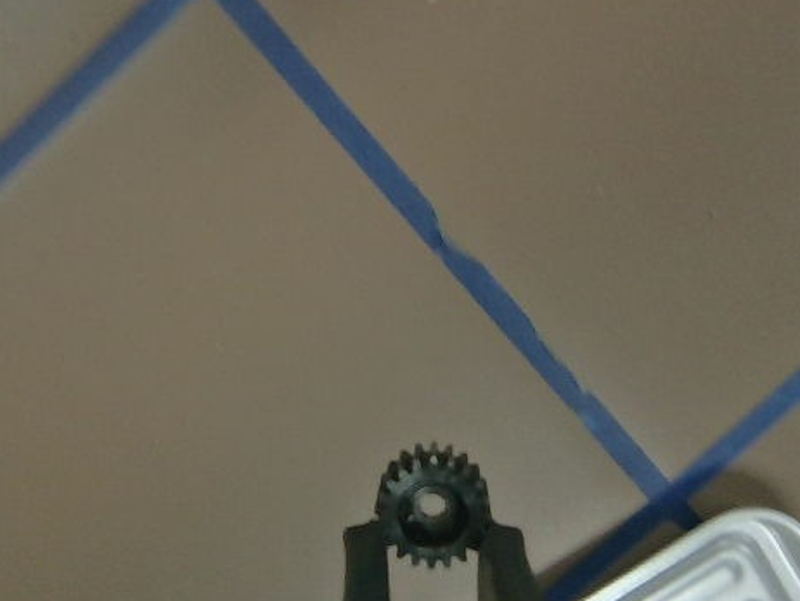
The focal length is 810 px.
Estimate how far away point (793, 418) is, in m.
0.289
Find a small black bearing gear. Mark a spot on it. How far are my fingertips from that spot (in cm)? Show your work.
Where the fingertips would meet: at (431, 577), depth ≈ 16.0 cm
Small black bearing gear: at (432, 499), depth ≈ 15.6 cm
Ahead = object depth − fingertip depth = 15.6 − 16.0 = -0.4 cm
Right of the fingertips ≈ 0.0 cm
Down from the fingertips ≈ -1.7 cm
Distance = √(ahead² + right² + down²) = √((-0.4)² + 0.0² + (-1.7)²) = 1.7 cm
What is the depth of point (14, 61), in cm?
25.4
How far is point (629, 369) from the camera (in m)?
0.283
